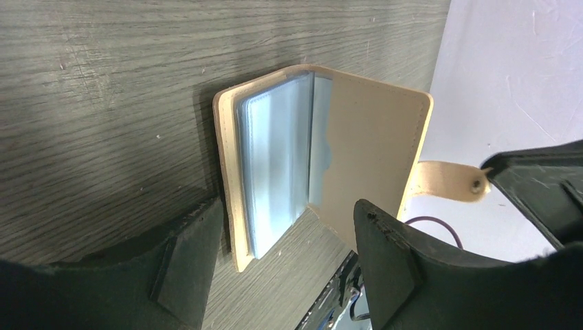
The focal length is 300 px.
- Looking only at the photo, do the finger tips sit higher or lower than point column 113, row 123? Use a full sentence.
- In the photo, the finger tips appear lower than point column 113, row 123.
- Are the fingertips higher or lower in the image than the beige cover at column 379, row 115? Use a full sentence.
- The fingertips are lower in the image.
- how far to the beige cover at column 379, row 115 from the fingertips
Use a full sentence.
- The straight-line distance between the gripper tips and the beige cover is 0.062 metres.
